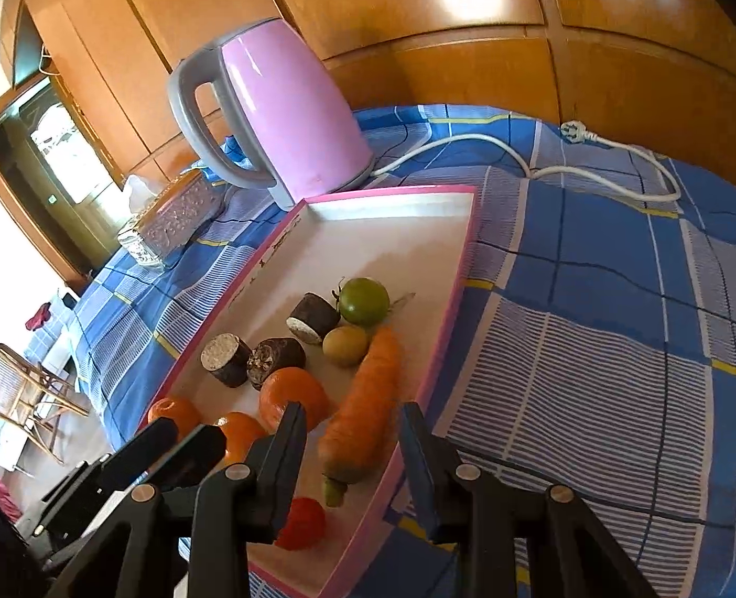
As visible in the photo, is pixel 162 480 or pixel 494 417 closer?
pixel 162 480

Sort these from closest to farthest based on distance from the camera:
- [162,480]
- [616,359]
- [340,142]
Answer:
[162,480] → [616,359] → [340,142]

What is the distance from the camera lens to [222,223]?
47.8cm

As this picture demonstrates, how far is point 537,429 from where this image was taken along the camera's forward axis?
14.2 centimetres

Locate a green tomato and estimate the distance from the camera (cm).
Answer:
[364, 301], 20.6 cm

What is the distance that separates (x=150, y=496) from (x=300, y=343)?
17.5 cm

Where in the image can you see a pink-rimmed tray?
(456, 273)

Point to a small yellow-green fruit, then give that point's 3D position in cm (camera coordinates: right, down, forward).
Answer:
(346, 345), at (-1.3, 2.8, 19.3)

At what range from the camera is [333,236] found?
0.31m

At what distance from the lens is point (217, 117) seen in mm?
618

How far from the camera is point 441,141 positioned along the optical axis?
0.37m

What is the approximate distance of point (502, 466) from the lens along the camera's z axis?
135 mm

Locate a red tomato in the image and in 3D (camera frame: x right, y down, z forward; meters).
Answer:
(301,522), at (-0.030, 0.104, 0.122)

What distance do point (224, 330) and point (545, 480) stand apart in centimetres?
25.7

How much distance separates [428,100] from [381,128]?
0.289 ft

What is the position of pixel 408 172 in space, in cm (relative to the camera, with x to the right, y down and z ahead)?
(4.8, -14.9, 35.7)

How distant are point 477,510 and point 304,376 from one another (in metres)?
0.13

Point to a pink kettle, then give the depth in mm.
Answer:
[275,111], 290 mm

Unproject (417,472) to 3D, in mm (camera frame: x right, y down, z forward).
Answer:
(15, 49, 82)

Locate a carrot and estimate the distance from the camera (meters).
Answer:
(367, 410), 0.149 meters

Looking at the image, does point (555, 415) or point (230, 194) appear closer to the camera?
point (555, 415)

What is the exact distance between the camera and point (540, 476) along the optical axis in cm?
12.5

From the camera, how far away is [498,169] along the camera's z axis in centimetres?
28.3
